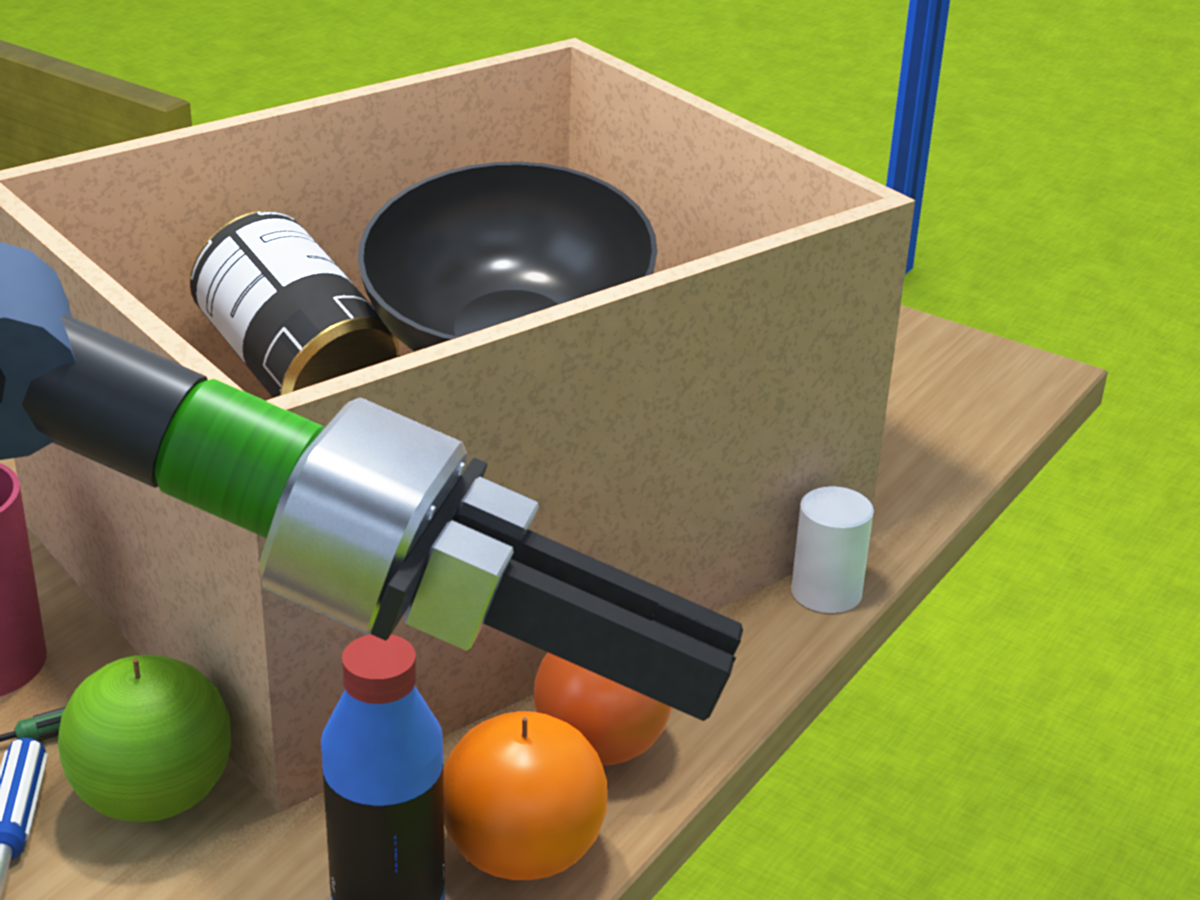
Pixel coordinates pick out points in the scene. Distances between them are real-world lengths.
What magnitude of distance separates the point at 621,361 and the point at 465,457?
0.270 meters

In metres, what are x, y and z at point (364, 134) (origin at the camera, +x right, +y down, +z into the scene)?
(-0.141, -0.188, 1.090)

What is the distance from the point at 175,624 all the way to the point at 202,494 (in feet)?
1.090

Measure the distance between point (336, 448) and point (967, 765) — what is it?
5.159ft

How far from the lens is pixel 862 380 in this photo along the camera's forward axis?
1018mm

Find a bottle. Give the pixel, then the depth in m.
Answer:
[383, 779], 0.754 m

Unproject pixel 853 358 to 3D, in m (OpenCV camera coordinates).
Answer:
(0.139, -0.050, 1.004)

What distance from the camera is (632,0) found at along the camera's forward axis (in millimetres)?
4239

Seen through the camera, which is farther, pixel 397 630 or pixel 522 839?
pixel 397 630

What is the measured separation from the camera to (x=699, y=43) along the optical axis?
13.146ft

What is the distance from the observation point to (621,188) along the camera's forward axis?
45.81 inches

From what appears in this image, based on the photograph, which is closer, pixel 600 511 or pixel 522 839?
pixel 522 839

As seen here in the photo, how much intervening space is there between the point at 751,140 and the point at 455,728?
37.7 cm

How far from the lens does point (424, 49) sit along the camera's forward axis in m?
3.916

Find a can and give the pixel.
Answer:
(286,304)

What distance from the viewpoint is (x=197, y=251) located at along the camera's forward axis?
41.47 inches

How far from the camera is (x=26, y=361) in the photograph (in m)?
0.594

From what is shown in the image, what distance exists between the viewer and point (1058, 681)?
217.0 centimetres

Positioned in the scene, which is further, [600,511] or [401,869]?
[600,511]
